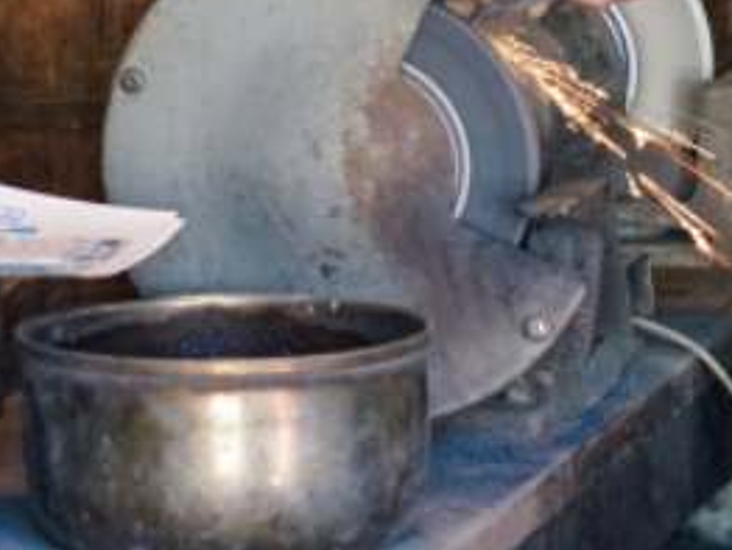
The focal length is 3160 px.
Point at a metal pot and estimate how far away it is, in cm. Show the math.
Location: (224, 428)
Opposite edges: (23, 434), (426, 422)
Apparent size = sqrt((426 - 23)^2 + (434 - 422)^2) = 403 px
True size ≈ 18.2 cm
Depth = focal length * true size / apparent size = 3160 * 18.2 / 403 = 142.7 cm
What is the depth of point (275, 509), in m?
1.421
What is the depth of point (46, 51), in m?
1.928
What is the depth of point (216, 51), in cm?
165.0
